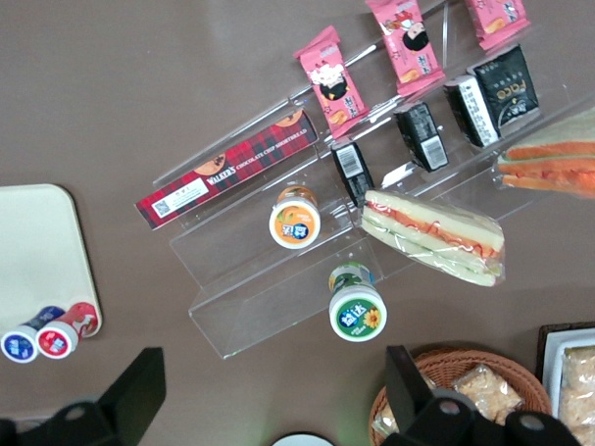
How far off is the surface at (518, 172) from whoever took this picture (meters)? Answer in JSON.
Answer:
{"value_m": 0.382}
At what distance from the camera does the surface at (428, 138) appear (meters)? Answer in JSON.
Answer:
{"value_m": 0.400}
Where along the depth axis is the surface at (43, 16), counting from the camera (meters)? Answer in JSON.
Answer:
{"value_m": 0.517}
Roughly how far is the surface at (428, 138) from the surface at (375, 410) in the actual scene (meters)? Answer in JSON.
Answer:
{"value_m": 0.446}
